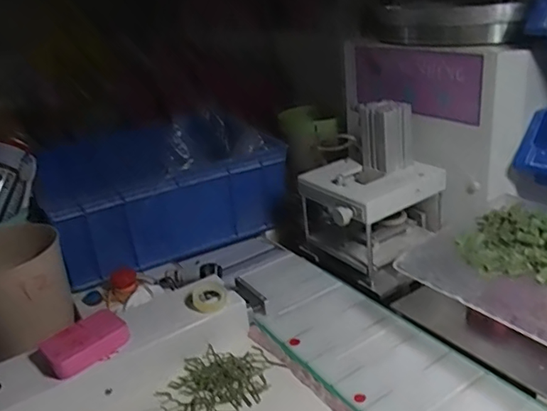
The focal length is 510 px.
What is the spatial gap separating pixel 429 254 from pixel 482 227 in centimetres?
5.5

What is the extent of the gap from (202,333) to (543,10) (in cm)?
45.9

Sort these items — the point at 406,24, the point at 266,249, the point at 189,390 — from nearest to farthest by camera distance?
the point at 189,390 → the point at 406,24 → the point at 266,249

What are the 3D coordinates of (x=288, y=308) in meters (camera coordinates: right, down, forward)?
(0.016, 0.115, 0.572)

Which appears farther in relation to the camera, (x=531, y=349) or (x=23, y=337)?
(x=23, y=337)

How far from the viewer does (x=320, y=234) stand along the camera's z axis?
0.694 meters

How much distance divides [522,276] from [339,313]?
0.201 meters

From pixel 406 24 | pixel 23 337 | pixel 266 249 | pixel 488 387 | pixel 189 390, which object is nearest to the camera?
pixel 488 387

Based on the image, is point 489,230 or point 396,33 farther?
point 396,33

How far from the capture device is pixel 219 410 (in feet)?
1.493

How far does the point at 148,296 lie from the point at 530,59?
0.478 meters

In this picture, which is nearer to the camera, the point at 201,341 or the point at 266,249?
the point at 201,341

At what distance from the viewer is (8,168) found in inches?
26.22

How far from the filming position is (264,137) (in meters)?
0.743

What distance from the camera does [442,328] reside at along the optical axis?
53.3 centimetres

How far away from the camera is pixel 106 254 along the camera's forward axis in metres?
0.661

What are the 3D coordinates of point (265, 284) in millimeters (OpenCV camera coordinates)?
(-10, 95, 618)

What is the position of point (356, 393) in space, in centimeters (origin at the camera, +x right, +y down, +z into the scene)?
(7.2, 16.3, 44.3)

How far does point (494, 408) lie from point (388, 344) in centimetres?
11.1

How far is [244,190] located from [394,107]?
0.243 meters

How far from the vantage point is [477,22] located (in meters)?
0.584

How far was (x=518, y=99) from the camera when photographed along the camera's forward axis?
0.537 m

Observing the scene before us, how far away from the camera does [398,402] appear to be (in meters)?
0.432
